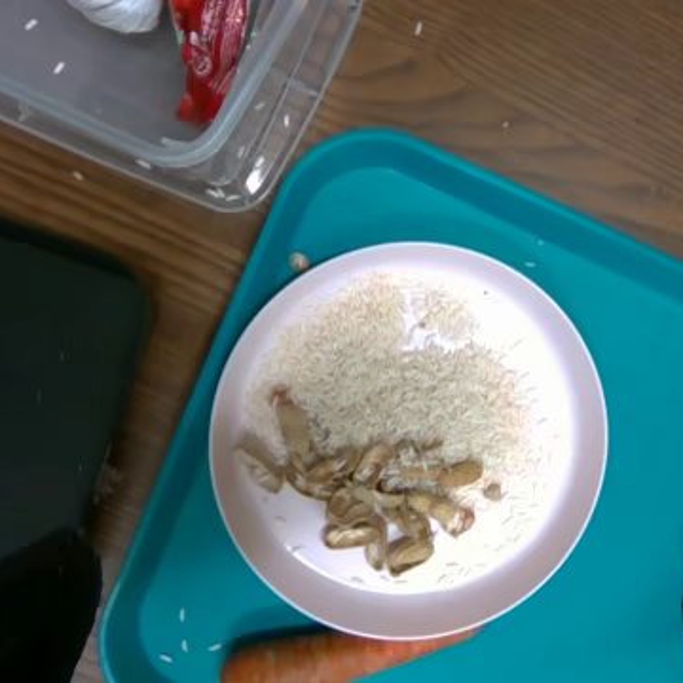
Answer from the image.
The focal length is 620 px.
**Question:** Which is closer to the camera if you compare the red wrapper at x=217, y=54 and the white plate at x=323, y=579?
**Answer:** The red wrapper sits closer.

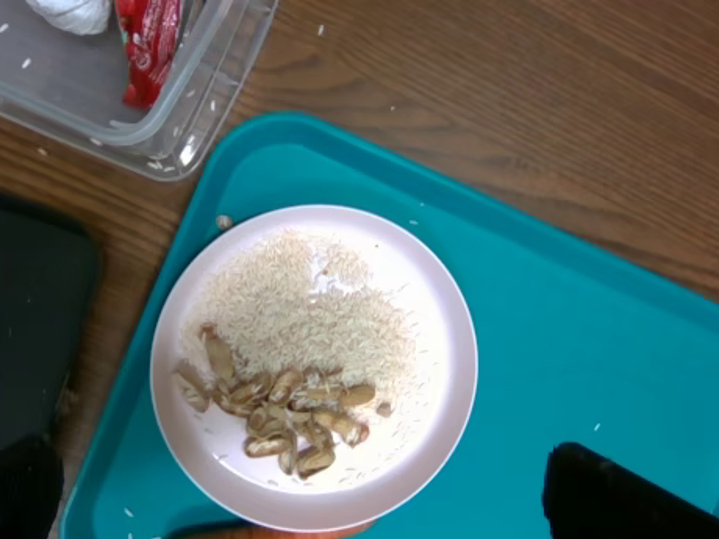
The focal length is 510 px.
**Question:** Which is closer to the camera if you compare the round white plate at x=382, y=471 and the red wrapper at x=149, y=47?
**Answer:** The red wrapper sits closer.

